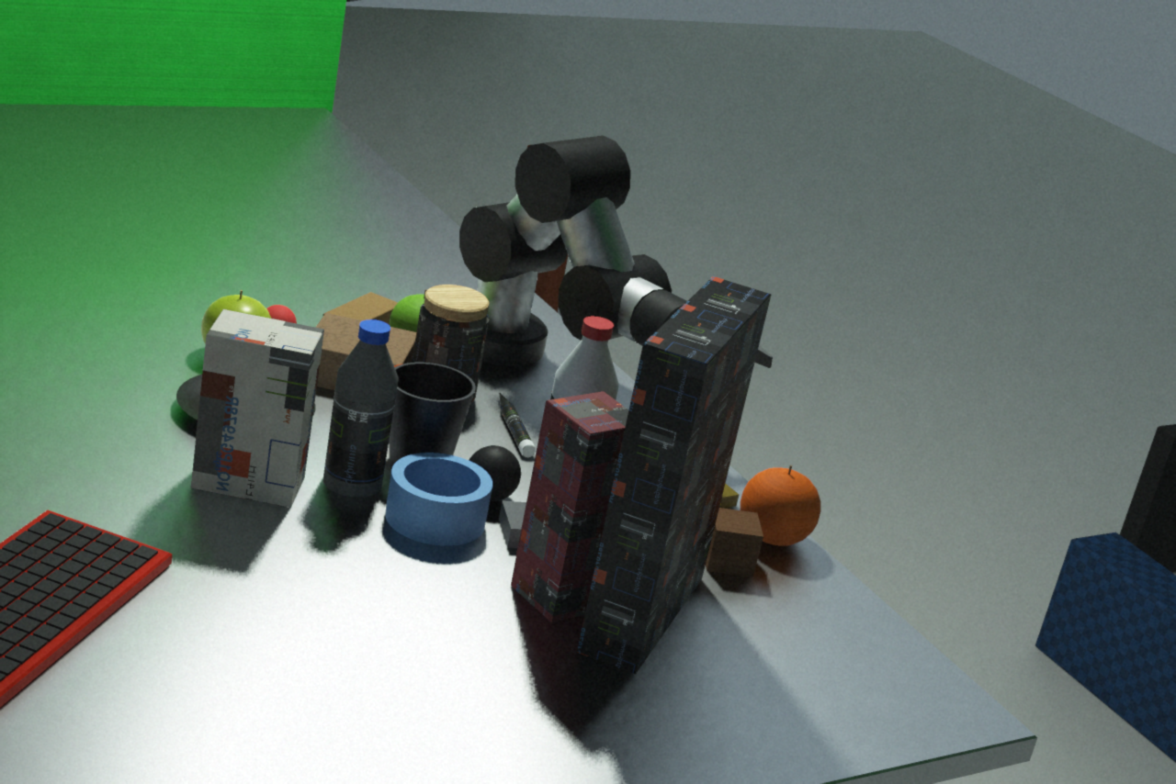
1. Find the difference in distance from the camera, the jar seen at (453,330) versus the box seen at (672,470).
0.44 meters
2. Of the two, the surface at (710,361) and the surface at (359,386), which one is farther back?
The surface at (359,386)
3. What's the distance from my viewpoint to the cup seen at (428,409)?
1.83 meters
4. How far off is the surface at (534,250) from whoever took this picture?
2.11 meters
5. i need the depth for the surface at (94,623)
1.53 meters
